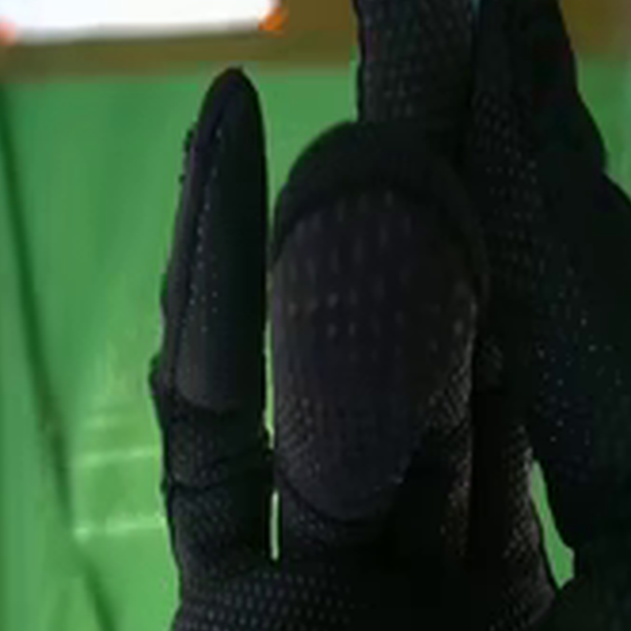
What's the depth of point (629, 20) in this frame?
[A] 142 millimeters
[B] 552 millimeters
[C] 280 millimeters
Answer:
C
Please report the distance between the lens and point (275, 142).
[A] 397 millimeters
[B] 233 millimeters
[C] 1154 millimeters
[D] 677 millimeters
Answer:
C
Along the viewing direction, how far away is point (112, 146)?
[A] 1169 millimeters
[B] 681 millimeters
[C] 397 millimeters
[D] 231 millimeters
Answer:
A
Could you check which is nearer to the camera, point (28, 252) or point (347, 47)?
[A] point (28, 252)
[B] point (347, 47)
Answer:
B
